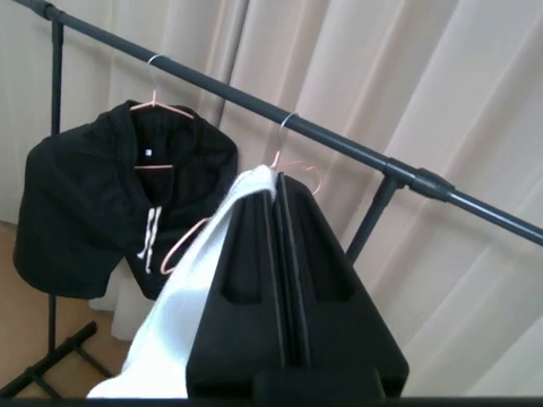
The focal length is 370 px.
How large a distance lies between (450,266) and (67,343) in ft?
4.305

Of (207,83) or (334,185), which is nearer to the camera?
(207,83)

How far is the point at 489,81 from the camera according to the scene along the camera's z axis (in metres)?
0.666

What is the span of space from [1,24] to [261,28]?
3.166ft

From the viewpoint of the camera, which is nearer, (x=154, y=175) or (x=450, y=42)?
(x=450, y=42)

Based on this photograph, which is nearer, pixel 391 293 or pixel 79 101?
pixel 391 293

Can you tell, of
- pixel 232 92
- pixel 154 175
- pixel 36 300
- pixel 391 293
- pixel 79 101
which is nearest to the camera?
pixel 232 92

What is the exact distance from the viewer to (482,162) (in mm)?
705

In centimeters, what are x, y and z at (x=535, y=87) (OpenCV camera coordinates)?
(43.1, -19.0, 62.7)

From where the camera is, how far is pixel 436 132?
2.335 feet

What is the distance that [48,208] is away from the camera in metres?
0.660

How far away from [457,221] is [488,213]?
29.0cm

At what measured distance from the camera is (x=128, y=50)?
656mm

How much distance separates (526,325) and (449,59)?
52.9cm

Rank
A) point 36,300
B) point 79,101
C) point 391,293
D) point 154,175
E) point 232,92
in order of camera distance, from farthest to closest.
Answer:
point 36,300 > point 79,101 > point 391,293 > point 154,175 > point 232,92

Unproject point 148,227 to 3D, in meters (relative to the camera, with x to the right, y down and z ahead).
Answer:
(-0.259, 0.051, 0.751)

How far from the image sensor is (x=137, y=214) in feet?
2.324

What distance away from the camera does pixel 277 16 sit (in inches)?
29.75

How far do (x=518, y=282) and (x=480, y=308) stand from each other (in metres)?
0.097

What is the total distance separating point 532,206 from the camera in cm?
66.4

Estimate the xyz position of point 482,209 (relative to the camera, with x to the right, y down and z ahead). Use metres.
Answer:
(0.264, 0.008, 0.480)

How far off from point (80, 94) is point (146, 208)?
62.1 centimetres

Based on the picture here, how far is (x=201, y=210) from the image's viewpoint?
84.4cm
